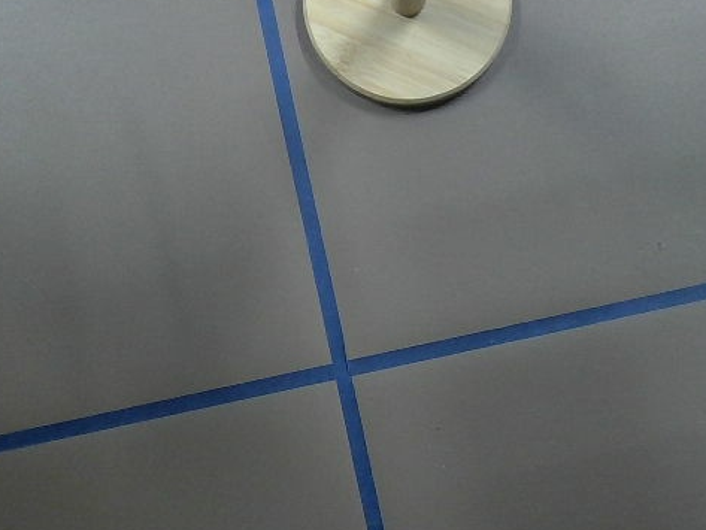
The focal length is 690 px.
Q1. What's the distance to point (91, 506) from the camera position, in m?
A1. around 0.414 m

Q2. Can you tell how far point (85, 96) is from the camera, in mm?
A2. around 424 mm

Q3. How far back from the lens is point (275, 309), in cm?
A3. around 41.8 cm

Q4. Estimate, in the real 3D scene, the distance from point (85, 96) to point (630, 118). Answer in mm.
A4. around 332 mm

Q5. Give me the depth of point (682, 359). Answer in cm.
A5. around 41.4 cm

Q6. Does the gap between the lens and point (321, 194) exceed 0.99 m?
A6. no

